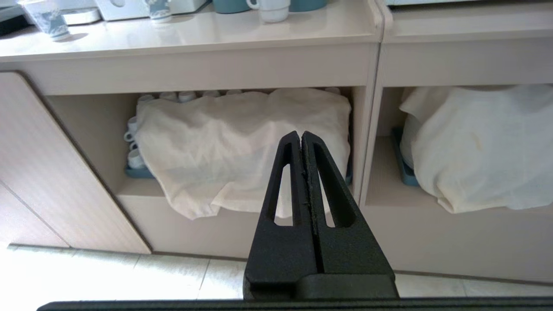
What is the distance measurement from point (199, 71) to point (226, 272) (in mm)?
835

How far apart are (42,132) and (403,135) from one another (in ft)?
3.52

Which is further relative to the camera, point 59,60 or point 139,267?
point 139,267

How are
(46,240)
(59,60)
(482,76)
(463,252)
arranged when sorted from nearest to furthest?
(482,76), (59,60), (463,252), (46,240)

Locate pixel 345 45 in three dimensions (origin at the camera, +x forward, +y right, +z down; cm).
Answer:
(52.8, 12.7, -20.7)

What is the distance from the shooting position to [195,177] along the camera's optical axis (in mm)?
928

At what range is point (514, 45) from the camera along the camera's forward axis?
0.48m

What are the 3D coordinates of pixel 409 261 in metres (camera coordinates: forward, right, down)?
(0.977, 0.463, 0.372)

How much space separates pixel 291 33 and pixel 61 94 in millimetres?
597

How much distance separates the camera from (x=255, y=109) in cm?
89.4

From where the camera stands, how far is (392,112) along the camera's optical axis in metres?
0.98

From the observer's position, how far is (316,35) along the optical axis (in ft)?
1.75

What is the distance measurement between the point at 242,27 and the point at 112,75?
318mm

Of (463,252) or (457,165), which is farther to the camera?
(463,252)

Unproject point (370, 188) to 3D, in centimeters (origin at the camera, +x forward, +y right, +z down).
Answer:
(86.7, 28.6, 10.1)

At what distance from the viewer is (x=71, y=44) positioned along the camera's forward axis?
65.7 cm

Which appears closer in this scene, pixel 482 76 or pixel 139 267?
pixel 482 76

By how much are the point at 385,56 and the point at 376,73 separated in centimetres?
3.9

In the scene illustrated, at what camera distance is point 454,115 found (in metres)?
0.69

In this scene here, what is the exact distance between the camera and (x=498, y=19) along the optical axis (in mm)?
506

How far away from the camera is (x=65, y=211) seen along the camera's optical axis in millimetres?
1047

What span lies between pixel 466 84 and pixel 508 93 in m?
0.20

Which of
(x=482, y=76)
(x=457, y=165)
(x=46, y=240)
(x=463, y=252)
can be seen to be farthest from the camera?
(x=46, y=240)
